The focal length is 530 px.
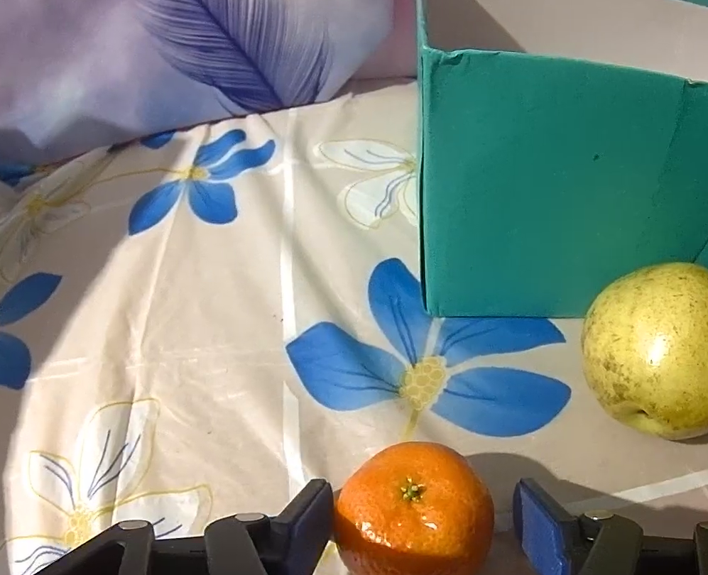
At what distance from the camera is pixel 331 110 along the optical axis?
1.158 feet

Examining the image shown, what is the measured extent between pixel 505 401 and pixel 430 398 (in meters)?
0.03

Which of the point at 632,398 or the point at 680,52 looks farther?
the point at 680,52

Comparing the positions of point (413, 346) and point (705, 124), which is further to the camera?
point (413, 346)

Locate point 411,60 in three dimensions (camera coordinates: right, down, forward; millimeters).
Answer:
(38, -171, 370)

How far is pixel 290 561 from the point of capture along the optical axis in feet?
0.31

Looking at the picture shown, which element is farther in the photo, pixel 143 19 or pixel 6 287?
pixel 143 19

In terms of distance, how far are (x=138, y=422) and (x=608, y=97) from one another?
0.641ft

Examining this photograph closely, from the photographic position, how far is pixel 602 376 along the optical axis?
148 mm

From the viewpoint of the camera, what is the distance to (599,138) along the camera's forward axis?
0.14 metres

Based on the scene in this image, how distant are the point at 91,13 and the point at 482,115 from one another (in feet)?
0.98

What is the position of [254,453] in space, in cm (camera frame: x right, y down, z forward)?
(-3.5, 5.6, 17.4)

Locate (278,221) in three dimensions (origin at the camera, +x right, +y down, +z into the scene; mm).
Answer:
(-38, -33, 265)

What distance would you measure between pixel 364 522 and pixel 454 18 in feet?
0.99

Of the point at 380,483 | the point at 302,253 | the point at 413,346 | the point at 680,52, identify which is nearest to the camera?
the point at 380,483

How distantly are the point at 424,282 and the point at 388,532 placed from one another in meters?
0.10

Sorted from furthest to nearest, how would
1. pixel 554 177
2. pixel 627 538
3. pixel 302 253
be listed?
pixel 302 253 → pixel 554 177 → pixel 627 538

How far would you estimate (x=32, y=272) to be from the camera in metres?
0.27

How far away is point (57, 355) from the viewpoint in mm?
219

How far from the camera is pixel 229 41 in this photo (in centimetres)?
32.8

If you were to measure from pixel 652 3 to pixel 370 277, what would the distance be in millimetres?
265

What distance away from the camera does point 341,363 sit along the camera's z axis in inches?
7.75

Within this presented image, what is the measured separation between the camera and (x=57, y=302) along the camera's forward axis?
0.25 meters
